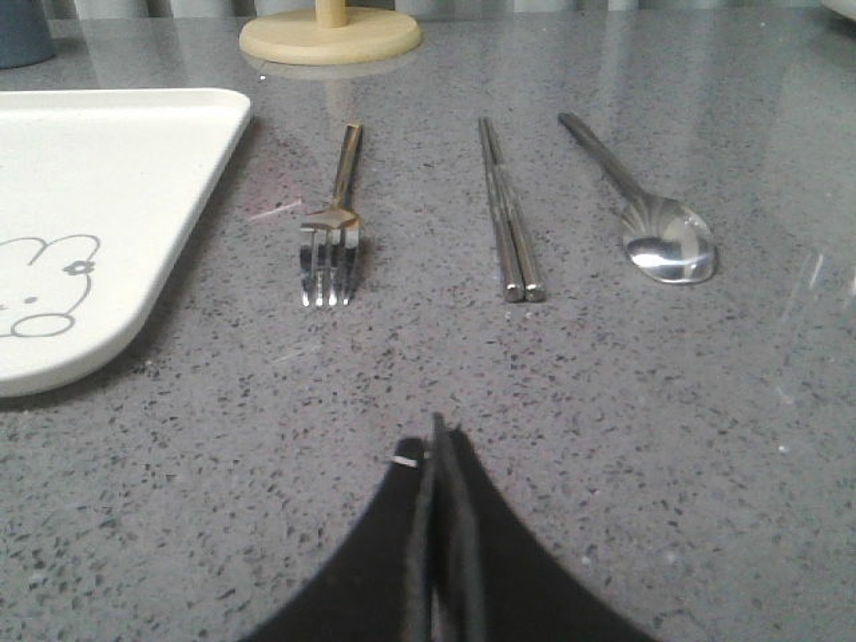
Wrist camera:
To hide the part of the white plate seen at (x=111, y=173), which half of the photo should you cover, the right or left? left
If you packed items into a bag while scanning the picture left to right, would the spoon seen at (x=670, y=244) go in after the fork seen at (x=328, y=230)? yes
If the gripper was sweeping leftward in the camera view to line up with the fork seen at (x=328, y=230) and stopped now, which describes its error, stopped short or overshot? stopped short
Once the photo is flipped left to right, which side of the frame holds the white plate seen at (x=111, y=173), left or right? right
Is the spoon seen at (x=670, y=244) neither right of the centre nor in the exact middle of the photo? no
